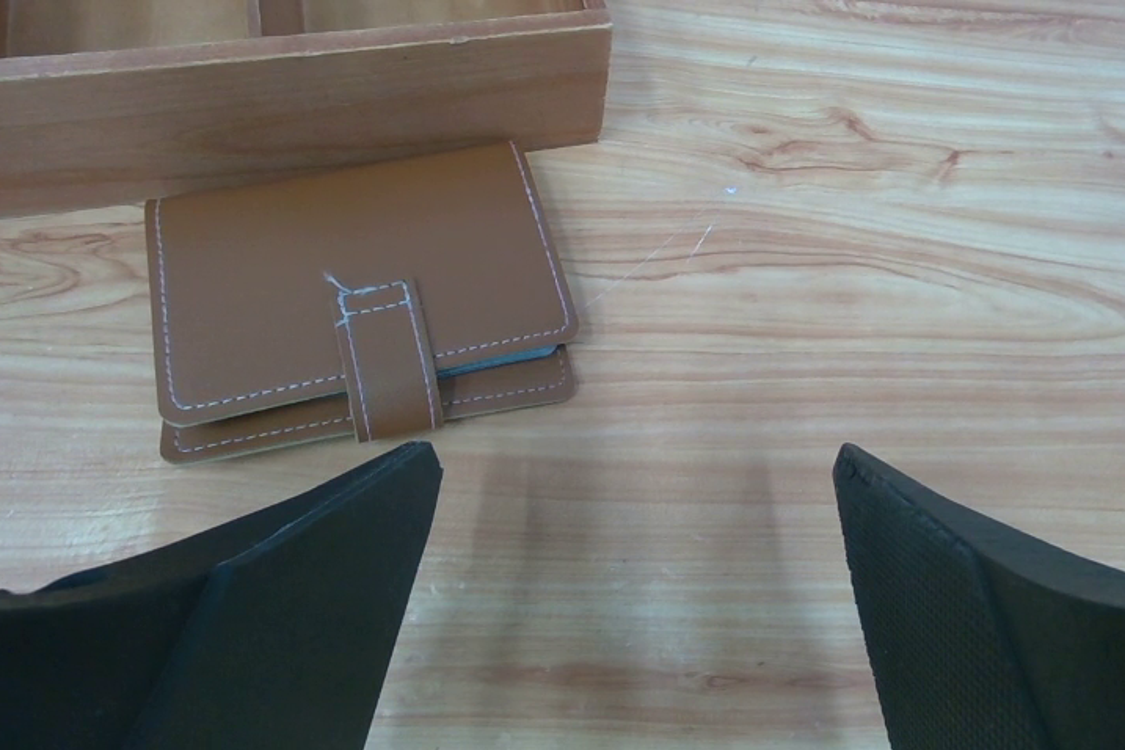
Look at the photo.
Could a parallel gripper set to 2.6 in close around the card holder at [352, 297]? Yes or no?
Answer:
no
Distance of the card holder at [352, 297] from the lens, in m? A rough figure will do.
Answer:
0.18
